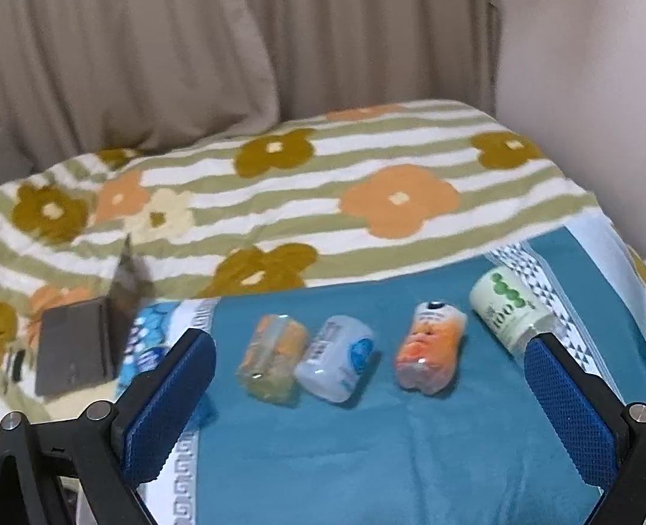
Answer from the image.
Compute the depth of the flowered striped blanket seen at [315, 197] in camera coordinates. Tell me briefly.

Roughly 92.2cm from the viewpoint.

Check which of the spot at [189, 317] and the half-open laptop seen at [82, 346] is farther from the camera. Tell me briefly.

The half-open laptop seen at [82, 346] is the more distant one.

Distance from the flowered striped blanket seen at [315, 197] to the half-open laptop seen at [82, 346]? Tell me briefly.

Estimated: 68.5cm.

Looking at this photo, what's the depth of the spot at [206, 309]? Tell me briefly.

48.1cm from the camera.

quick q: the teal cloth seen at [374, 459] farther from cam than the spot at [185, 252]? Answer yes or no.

no

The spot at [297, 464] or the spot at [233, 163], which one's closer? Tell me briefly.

The spot at [297, 464] is closer to the camera.

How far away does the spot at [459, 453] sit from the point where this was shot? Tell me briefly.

It's 29.7cm away.

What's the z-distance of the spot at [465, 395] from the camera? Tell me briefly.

Somewhere near 33.9cm.

